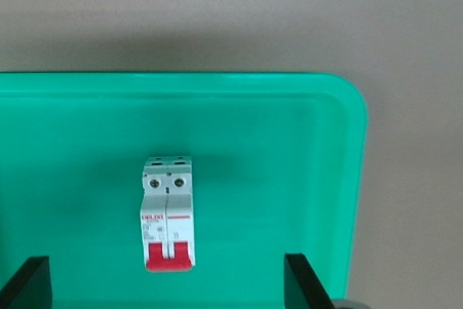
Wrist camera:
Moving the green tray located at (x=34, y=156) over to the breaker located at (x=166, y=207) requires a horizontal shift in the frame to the right.
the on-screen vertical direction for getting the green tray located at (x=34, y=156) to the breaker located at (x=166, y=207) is down
